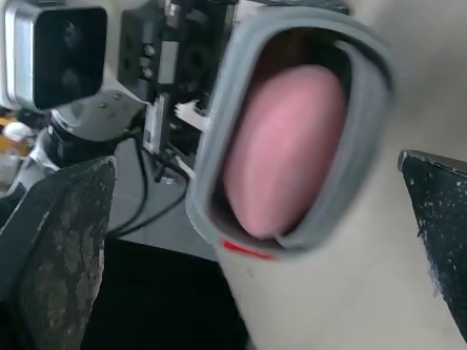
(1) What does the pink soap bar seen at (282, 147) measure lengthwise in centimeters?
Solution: 4.4 centimetres
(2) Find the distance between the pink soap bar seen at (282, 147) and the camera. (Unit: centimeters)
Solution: 9.3 centimetres
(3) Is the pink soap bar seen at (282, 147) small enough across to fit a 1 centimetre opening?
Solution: No
